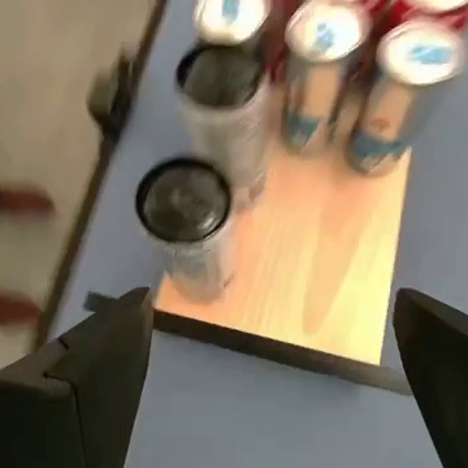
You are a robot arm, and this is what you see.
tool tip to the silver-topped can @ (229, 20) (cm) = 25.1
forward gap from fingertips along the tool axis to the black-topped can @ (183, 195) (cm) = 13.0
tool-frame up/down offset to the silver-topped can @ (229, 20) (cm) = 9.3 up
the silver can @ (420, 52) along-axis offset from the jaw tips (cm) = 20.9
